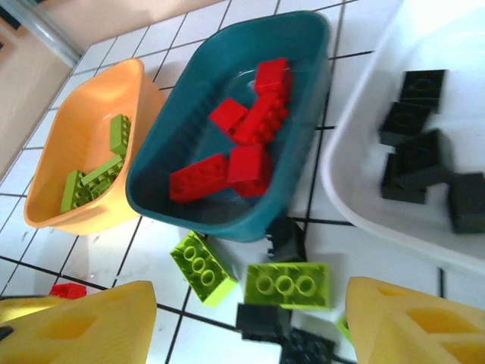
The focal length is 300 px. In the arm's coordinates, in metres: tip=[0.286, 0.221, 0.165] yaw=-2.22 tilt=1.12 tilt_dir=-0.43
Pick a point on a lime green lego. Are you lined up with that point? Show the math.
Lime green lego: pixel (211, 280)
Where the gripper would land, going straight down: (337, 344)
Error right in the picture ≈ -0.098 m
Error up in the picture ≈ 0.056 m
Picture right, in the arm's axes = (cos(yaw), sin(yaw)) = (cos(-2.22), sin(-2.22)) = (-0.605, -0.797)
Picture up, in the arm's axes = (-sin(yaw), cos(yaw)) = (0.797, -0.605)
Move = error right · picture right + error up · picture up = -0.098 · (-0.605, -0.797) + 0.056 · (0.797, -0.605) = (0.104, 0.044) m
New position = tip + move = (0.286, 0.221) + (0.104, 0.044) = (0.390, 0.265) m
Distance to move = √(0.104² + 0.044²) = 0.113 m
Lined up (within 0.02 m)? 0.113 ≥ 0.02, so no
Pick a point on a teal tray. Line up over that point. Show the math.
Teal tray: pixel (183, 138)
Where the gripper would land, going straight down: (337, 344)
Error right in the picture ≈ -0.129 m
Error up in the picture ≈ 0.217 m
Picture right, in the arm's axes = (cos(yaw), sin(yaw)) = (cos(-2.22), sin(-2.22)) = (-0.605, -0.797)
Picture up, in the arm's axes = (-sin(yaw), cos(yaw)) = (0.797, -0.605)
Move = error right · picture right + error up · picture up = -0.129 · (-0.605, -0.797) + 0.217 · (0.797, -0.605) = (0.251, -0.028) m
New position = tip + move = (0.286, 0.221) + (0.251, -0.028) = (0.537, 0.193) m
Distance to move = √(0.251² + (-0.028)²) = 0.253 m
Already lined up (within 0.02 m)? 0.253 ≥ 0.02, so no
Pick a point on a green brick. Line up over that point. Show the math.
Green brick: pixel (120, 123)
Where the gripper would land, going straight down: (337, 344)
Error right in the picture ≈ -0.234 m
Error up in the picture ≈ 0.282 m
Picture right, in the arm's axes = (cos(yaw), sin(yaw)) = (cos(-2.22), sin(-2.22)) = (-0.605, -0.797)
Picture up, in the arm's axes = (-sin(yaw), cos(yaw)) = (0.797, -0.605)
Move = error right · picture right + error up · picture up = -0.234 · (-0.605, -0.797) + 0.282 · (0.797, -0.605) = (0.366, 0.016) m
New position = tip + move = (0.286, 0.221) + (0.366, 0.016) = (0.652, 0.237) m
Distance to move = √(0.366² + 0.016²) = 0.366 m
Already lined up (within 0.02 m)? 0.366 ≥ 0.02, so no
